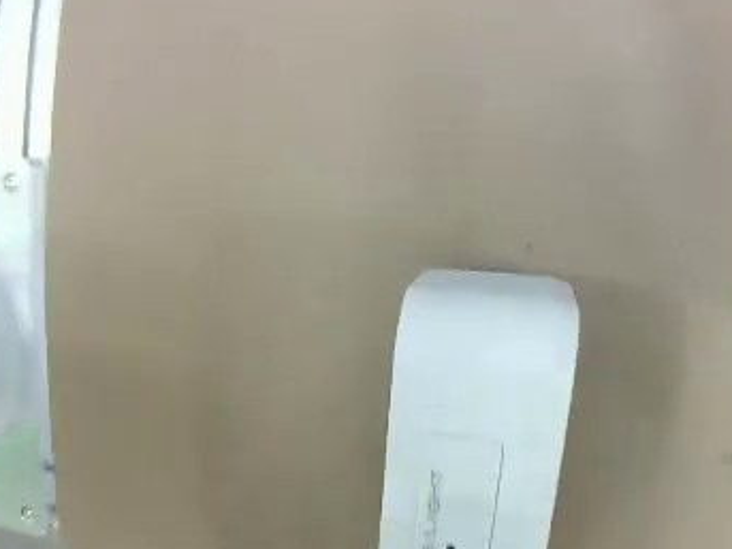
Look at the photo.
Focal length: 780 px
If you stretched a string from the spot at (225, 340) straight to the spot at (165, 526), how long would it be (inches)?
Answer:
3.4 inches
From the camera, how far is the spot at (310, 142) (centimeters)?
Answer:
26.3 centimeters
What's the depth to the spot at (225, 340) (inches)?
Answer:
11.0 inches
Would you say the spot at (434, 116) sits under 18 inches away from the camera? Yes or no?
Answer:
yes
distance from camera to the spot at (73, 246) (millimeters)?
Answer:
289 millimeters
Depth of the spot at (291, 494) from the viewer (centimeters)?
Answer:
28.3 centimeters
